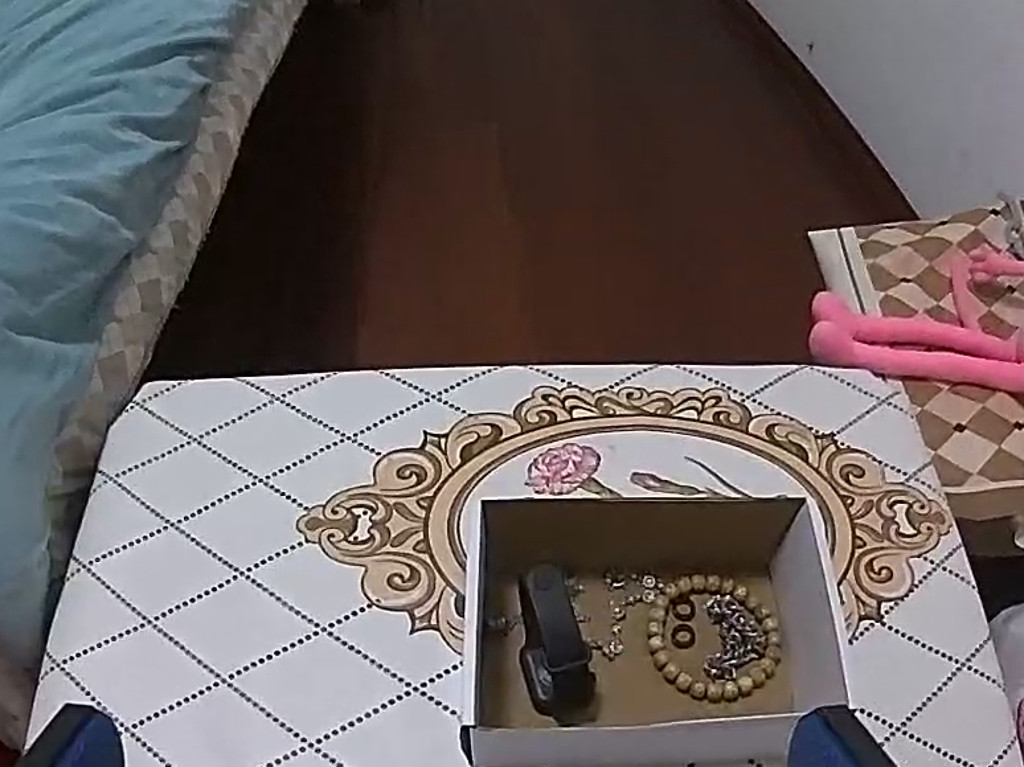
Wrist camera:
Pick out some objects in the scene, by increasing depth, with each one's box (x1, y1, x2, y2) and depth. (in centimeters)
black wristband: [519, 565, 595, 722]; 37.8 cm
beaded bracelet: [648, 574, 783, 704]; 41.3 cm

